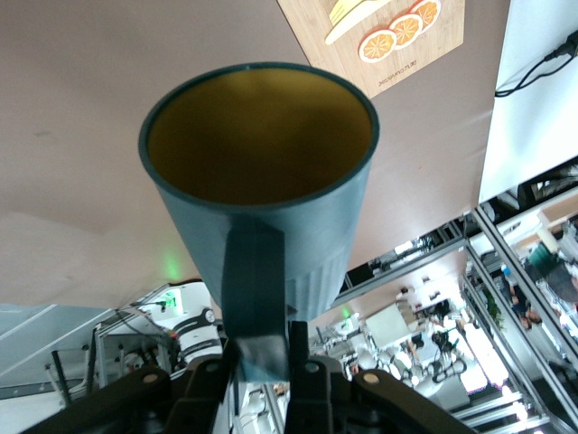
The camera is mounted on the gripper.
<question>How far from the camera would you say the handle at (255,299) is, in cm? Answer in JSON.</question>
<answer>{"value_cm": 9.4}</answer>
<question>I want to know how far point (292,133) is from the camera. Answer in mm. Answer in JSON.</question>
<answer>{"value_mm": 158}</answer>
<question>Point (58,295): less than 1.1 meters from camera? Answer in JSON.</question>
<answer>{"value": true}</answer>
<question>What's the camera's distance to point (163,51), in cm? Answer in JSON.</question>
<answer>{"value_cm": 43.8}</answer>
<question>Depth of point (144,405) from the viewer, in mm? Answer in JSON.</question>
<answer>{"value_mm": 103}</answer>
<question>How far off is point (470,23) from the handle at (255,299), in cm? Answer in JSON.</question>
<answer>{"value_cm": 66.6}</answer>
